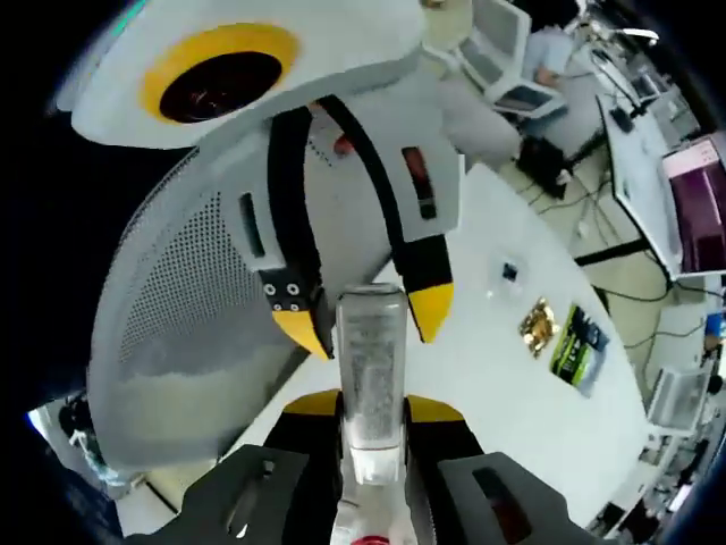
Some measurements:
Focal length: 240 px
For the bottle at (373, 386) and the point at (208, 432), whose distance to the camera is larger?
the point at (208, 432)
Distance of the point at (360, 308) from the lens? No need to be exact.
9 centimetres
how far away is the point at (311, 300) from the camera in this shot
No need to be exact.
10 centimetres
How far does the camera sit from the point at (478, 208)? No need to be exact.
30 centimetres
